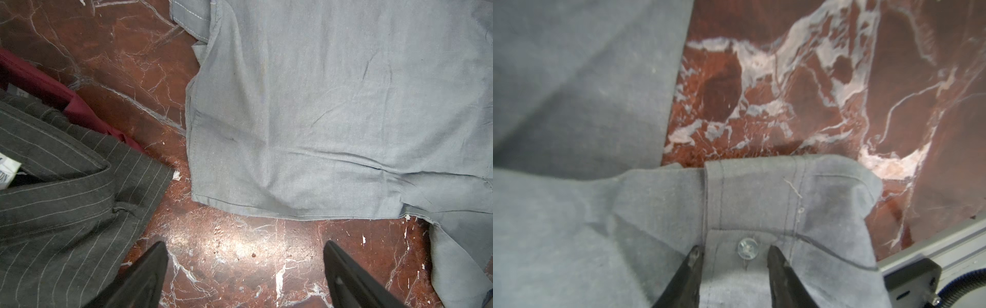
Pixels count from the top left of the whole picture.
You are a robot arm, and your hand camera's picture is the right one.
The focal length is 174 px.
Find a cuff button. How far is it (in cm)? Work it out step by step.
Position in the image: (747, 249)
Endpoints: (746, 260), (749, 237)
Size in pixels = sqrt((749 - 746)**2 + (260 - 237)**2) = 23 px
Actual size ~ 1.2 cm
Depth = focal length * actual size / size in pixels = 174 * 1.2 / 23 = 9.1 cm
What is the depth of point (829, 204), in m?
0.095
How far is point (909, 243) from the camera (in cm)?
15.4
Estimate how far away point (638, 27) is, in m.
0.066
